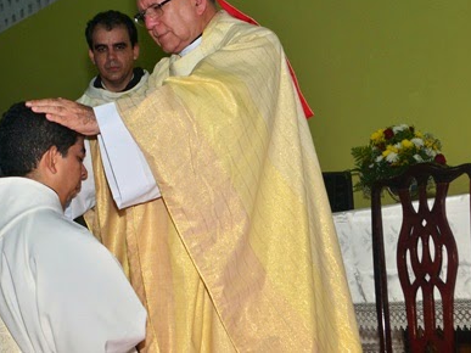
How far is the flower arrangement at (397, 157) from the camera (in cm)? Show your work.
Edge pixels: (352, 171), (437, 137)
Actual span ≈ 34.4 cm
Span in pixels = √((437 - 352)² + (171 - 137)²) = 92 px
Focal length ≈ 1100 px
Distance from the camera = focal length × actual span / span in pixels = 1100 × 34.4 / 92 = 411.3 cm
